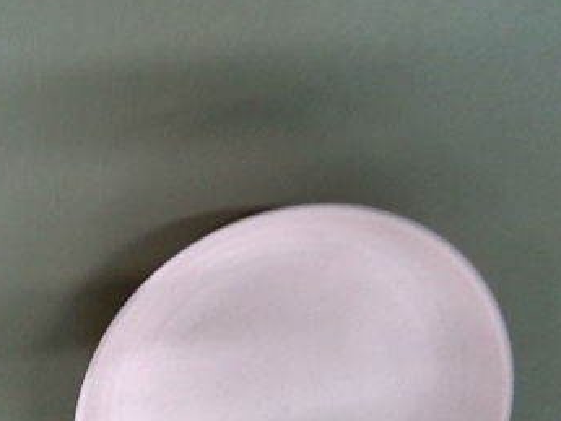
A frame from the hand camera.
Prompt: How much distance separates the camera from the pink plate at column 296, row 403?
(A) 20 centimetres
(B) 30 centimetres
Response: (B) 30 centimetres

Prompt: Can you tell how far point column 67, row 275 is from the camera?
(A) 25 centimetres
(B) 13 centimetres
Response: (A) 25 centimetres

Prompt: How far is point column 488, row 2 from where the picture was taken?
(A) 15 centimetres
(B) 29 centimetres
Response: (B) 29 centimetres

